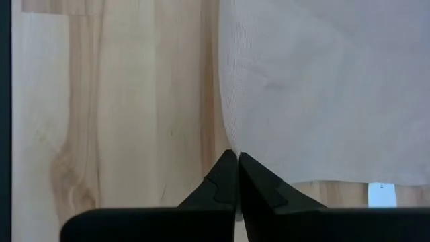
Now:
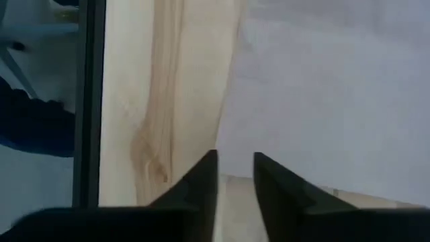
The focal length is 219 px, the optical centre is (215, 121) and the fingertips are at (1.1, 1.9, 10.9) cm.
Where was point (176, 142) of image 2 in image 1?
[103, 162]
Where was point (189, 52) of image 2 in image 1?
[111, 69]
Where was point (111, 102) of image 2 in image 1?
[23, 126]
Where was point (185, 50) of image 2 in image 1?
[106, 68]
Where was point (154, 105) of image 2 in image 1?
[75, 126]
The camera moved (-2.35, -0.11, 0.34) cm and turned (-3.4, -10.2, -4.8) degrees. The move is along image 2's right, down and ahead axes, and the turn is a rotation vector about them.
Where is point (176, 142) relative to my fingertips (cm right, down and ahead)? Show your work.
Same point in image 1: (103, 162)
Lens distortion: small
With the camera's turn undone = (103, 162) rotated by (3.4, 10.2, 4.8) degrees = (147, 139)
Disparity in x = 147 - 176 = -29 px
Pixels from centre = 147 - 215 = -68 px
Depth = (focal length * move right - pixels from centre * move ahead) / disparity = (219 * (-2.35) - (-68) * 0.34) / (-29) = (-514.65 - (-23.12)) / (-29) = -491.53 / (-29) = 16.9 cm
Right of the camera = (x - centre x) * depth / focal length = (176 - 215) * 16.9 / 219 = -3.0 cm
Down from the camera = (y - centre y) * depth / focal length = (142 - 121) * 16.9 / 219 = 1.6 cm
From the fingertips = (right, down, depth) - fingertips = (-3.0, 1.6, 16.9) - (1.1, 1.9, 10.9) = (-4.1, -0.3, 6.0) cm
Is that point where the fingertips would close? no
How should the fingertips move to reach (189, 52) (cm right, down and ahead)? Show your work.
Same point in image 1: (111, 69)
Lens distortion: small
With the camera's turn undone = (111, 69) rotated by (3.4, 10.2, 4.8) degrees = (159, 52)
Disparity in x = 159 - 189 = -30 px
Pixels from centre = 159 - 215 = -56 px
Depth = (focal length * move right - pixels from centre * move ahead) / disparity = (219 * (-2.35) - (-56) * 0.34) / (-30) = (-514.65 - (-19.04)) / (-30) = -495.61 / (-30) = 16.5 cm
Right of the camera = (x - centre x) * depth / focal length = (189 - 215) * 16.5 / 219 = -2.0 cm
Down from the camera = (y - centre y) * depth / focal length = (52 - 121) * 16.5 / 219 = -5.2 cm
From the fingertips = (right, down, depth) - fingertips = (-2.0, -5.2, 16.5) - (1.1, 1.9, 10.9) = (-3.1, -7.1, 5.6) cm
Is that point where the fingertips would close? no
